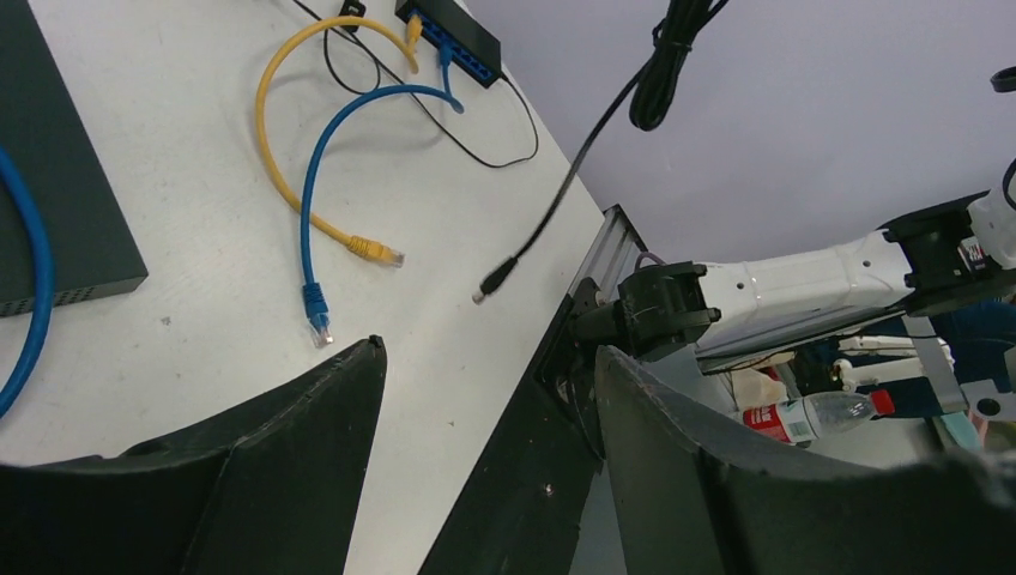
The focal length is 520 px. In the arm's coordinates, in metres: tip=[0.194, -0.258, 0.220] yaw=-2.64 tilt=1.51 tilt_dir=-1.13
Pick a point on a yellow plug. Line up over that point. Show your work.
Yellow plug: pixel (372, 250)
Spot straight below the gripper: (200, 476)
Gap right in the picture ≈ 0.061 m
Gap up in the picture ≈ 0.178 m
Picture right, in the arm's axes = (cos(yaw), sin(yaw)) = (cos(-2.64), sin(-2.64)) = (-0.877, -0.481)
Picture up, in the arm's axes = (-sin(yaw), cos(yaw)) = (0.481, -0.877)
Move = gap right × picture right + gap up × picture up = 0.061 × (-0.877, -0.481) + 0.178 × (0.481, -0.877) = (0.032, -0.185) m
Goal = tip + move = (0.194, -0.258) + (0.032, -0.185) = (0.226, -0.443) m
Distance to move = √(0.032² + (-0.185)²) = 0.188 m
Lined up already (within 0.02 m)? 0.188 ≥ 0.02, so no
